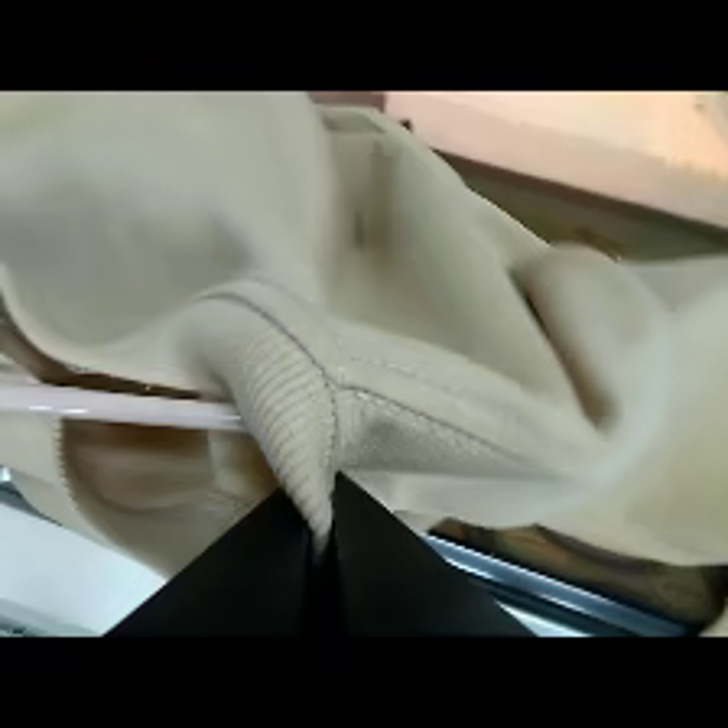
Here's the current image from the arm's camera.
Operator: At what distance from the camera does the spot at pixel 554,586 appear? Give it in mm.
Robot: Roughly 444 millimeters.
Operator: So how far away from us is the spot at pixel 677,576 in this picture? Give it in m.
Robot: Looks like 0.430 meters.
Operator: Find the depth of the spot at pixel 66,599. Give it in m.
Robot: Around 0.488 meters.
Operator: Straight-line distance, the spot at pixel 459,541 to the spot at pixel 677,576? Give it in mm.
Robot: 124 millimeters or so.
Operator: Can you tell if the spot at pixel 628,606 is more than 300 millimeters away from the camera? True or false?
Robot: true
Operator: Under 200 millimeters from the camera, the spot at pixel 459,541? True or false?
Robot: false
